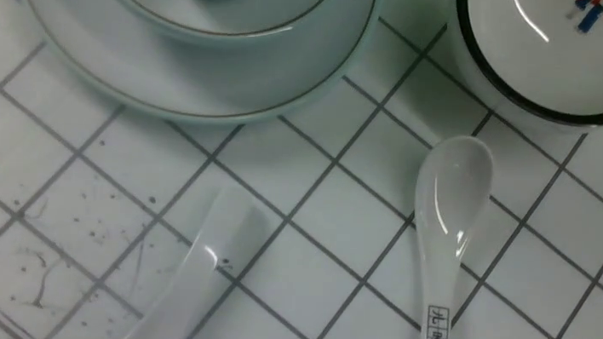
sensor-to-surface at <602, 43> distance: 16.3 in
distance between the surface at <186, 223> and the surface at <340, 213>: 3.0 in
the surface at <35, 135> depth value: 14.3 in
the surface at <71, 209> camera distance: 14.1 in
lens-to-surface at <186, 223> distance: 14.5 in
the surface at <130, 312> to the surface at <369, 106> straight line: 6.3 in
true distance the surface at <602, 43> to the surface at <71, 209>: 11.2 in
